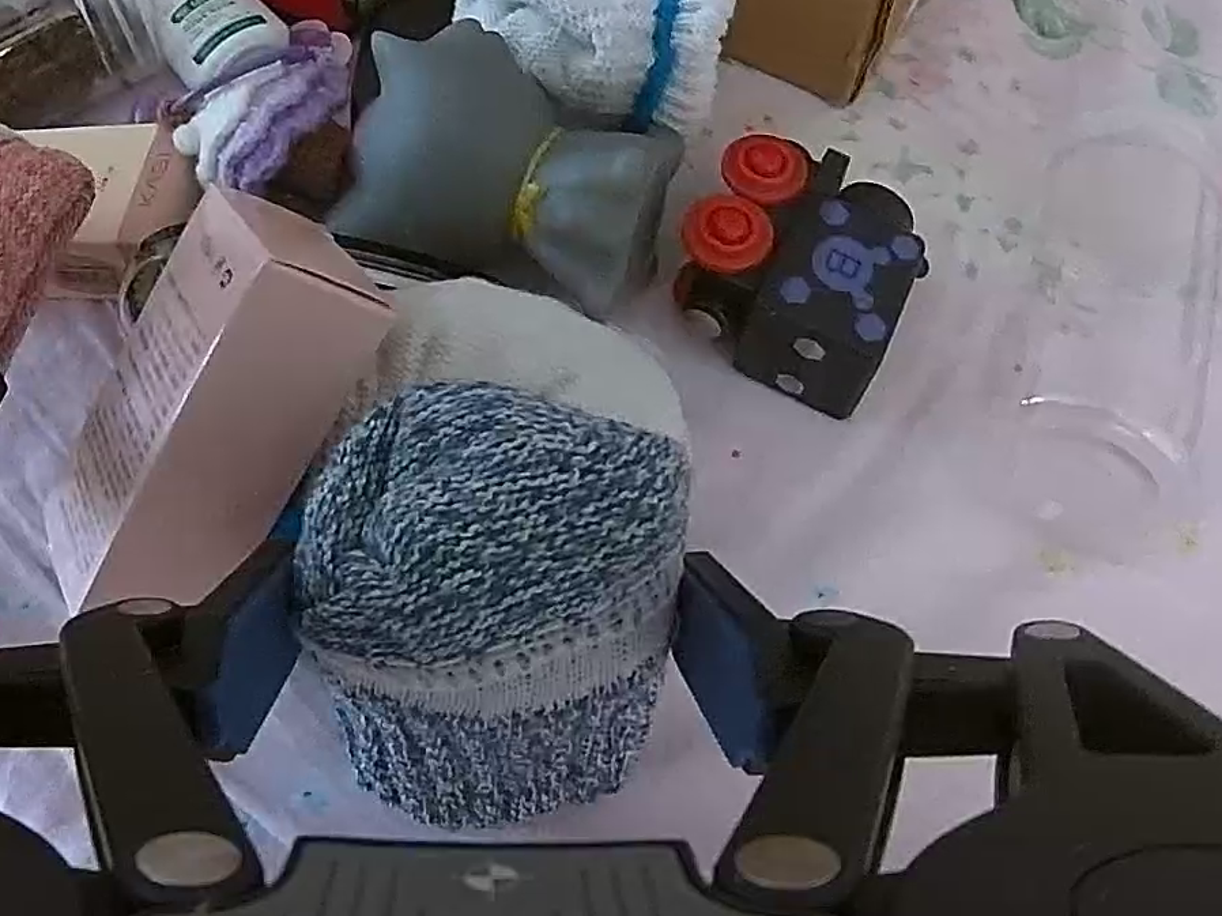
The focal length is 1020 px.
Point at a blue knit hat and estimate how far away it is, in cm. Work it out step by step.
Location: (491, 550)
Edge pixels: (296, 575), (668, 641)
Apparent size = sqrt((668 - 296)^2 + (641 - 575)^2) = 378 px
True size ≈ 4.8 cm
Distance = focal length * true size / apparent size = 1020 * 4.8 / 378 = 13.0 cm
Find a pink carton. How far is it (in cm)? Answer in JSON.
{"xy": [249, 347], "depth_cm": 16.1}
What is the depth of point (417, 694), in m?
0.123
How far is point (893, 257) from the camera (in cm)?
20.1
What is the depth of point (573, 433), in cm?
12.8
